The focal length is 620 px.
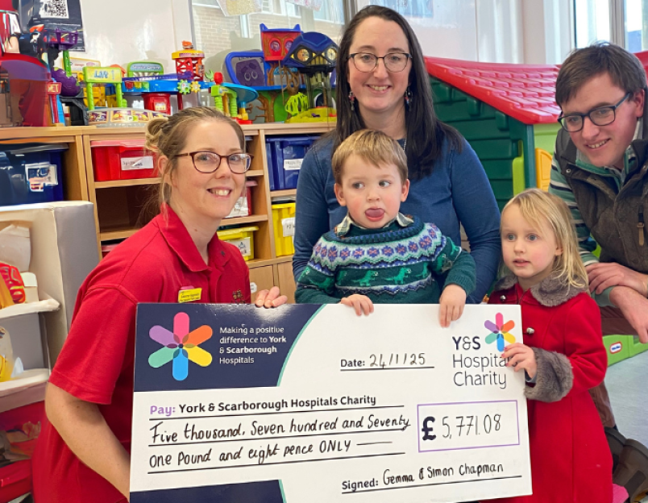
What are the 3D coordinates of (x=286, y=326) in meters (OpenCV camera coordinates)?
(-0.08, 0.17, 1.41)

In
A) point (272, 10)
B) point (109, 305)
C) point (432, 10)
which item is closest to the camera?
point (109, 305)

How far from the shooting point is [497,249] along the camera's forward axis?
1.87 metres

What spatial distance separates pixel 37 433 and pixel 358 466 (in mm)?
1575

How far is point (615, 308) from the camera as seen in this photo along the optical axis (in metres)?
2.04

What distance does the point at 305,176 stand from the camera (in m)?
2.00

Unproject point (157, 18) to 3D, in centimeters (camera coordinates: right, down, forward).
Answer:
(-100, -140, 376)

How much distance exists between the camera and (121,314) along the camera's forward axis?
4.27 ft

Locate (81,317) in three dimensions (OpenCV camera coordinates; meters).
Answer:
(-0.50, 0.14, 1.30)

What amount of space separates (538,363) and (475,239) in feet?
1.66

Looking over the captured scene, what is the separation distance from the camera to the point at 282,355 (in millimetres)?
1401

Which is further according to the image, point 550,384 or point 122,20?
point 122,20

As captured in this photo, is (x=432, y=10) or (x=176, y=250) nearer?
(x=176, y=250)

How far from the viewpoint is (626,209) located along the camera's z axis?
6.23ft

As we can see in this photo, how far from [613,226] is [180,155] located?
4.39 feet

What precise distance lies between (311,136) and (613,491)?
264 cm

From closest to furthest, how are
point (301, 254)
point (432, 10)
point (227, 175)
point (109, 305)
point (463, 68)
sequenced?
1. point (109, 305)
2. point (227, 175)
3. point (301, 254)
4. point (463, 68)
5. point (432, 10)

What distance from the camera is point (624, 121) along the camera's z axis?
1.82m

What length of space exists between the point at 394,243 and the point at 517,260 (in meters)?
0.34

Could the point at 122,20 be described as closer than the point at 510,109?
No

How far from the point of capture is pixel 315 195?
1.99 meters

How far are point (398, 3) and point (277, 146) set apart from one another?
2177 millimetres

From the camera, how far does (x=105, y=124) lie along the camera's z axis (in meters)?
3.10
